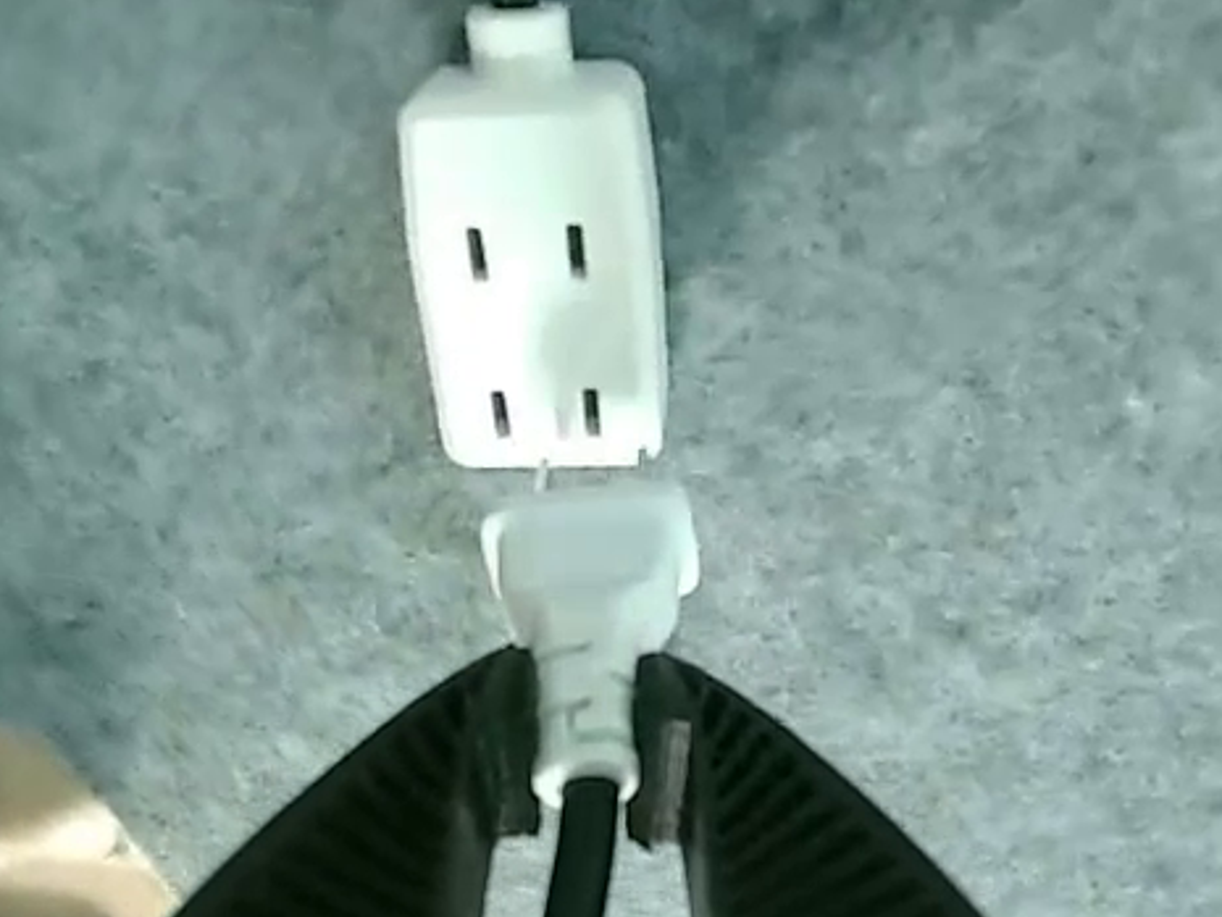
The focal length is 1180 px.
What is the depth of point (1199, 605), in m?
0.180
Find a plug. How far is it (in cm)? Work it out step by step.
Pixel: (524, 143)
Edges: (516, 11), (550, 467)
Size in pixels = √((550 - 516)² + (467 - 11)²) = 457 px
Physical size ≈ 5.5 cm
Distance = focal length · physical size / size in pixels = 1180 · 5.5 / 457 = 14.2 cm
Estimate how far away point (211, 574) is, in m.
0.191
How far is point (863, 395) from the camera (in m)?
0.169
